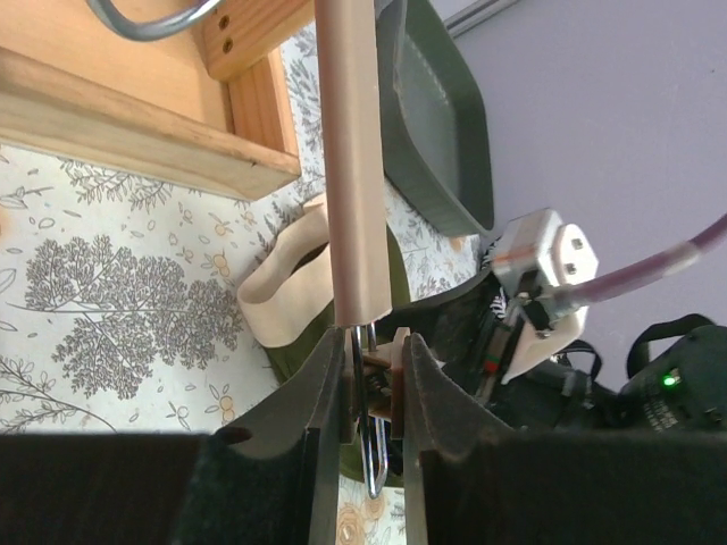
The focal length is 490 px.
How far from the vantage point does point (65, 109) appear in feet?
0.784

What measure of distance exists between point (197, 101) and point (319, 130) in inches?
6.20

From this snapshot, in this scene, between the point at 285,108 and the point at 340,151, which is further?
the point at 285,108

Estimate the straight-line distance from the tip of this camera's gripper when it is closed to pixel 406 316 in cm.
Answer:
18.6

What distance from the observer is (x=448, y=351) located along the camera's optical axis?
1.083 ft

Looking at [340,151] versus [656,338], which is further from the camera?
[656,338]

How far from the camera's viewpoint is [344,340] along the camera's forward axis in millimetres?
130

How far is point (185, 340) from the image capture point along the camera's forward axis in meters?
0.302

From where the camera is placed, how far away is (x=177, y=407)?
0.284 meters

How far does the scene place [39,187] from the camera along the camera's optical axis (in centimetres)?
25.8

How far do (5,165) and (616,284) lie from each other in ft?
0.949

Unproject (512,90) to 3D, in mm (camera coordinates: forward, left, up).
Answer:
(826, -256, 312)

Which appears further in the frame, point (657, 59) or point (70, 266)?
point (657, 59)

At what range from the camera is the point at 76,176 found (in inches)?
10.86

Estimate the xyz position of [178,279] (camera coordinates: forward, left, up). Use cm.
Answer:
(31.0, 11.5, -0.5)

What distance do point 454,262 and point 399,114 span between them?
0.801 feet

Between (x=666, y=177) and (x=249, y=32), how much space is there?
64.7 centimetres

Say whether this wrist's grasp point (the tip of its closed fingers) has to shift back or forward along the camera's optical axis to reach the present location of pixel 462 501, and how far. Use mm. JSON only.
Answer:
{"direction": "back", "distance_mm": 104}

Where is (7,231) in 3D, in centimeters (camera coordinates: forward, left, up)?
(23.9, 17.1, 2.0)

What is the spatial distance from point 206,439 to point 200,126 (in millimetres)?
283

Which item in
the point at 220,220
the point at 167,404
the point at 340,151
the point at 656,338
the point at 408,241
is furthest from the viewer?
the point at 408,241

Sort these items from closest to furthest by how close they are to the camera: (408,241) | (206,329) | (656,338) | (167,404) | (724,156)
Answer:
(656,338), (167,404), (206,329), (408,241), (724,156)

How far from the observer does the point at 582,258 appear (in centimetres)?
22.1

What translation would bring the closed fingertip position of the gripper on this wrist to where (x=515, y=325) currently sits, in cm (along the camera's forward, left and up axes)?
(9.8, -7.4, -0.6)

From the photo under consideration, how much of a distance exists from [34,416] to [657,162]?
0.808 metres

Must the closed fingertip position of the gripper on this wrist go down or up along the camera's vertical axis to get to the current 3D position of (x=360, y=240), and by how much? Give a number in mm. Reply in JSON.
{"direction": "up", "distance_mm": 29}

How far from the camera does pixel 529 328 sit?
0.236 meters
